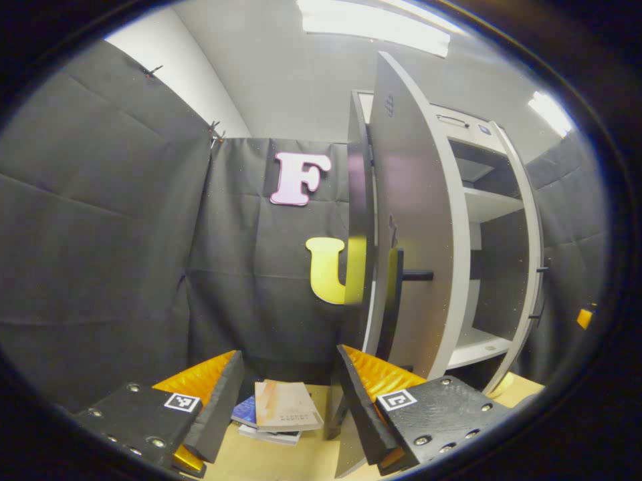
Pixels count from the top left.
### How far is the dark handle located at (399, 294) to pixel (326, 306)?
roughly 71.7 cm

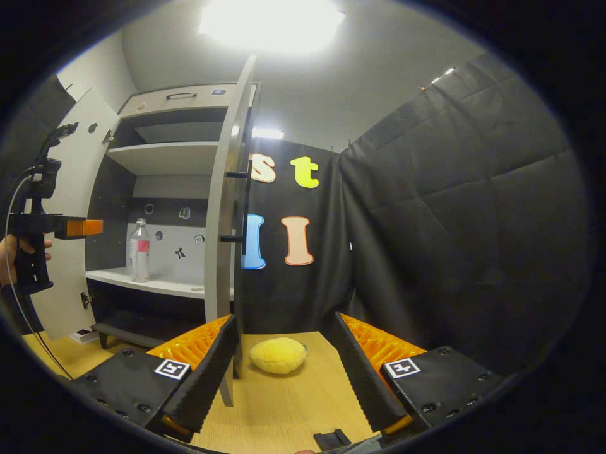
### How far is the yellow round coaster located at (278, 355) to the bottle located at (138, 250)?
roughly 55.7 cm

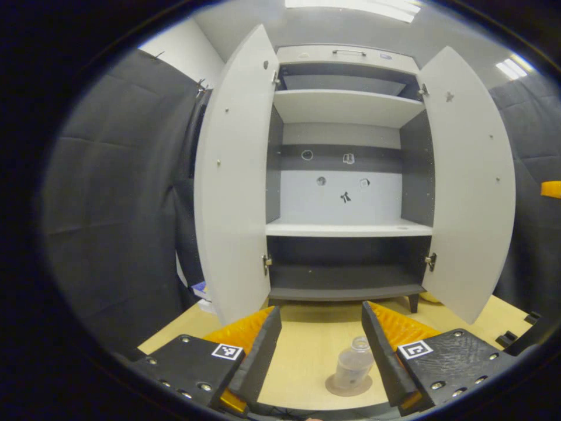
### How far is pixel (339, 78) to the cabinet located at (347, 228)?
roughly 64.0 cm

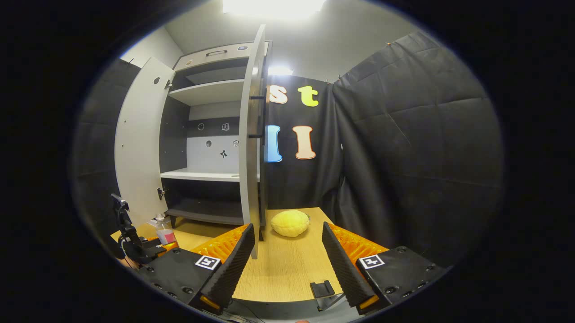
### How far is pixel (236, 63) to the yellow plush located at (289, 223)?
roughly 95.2 cm

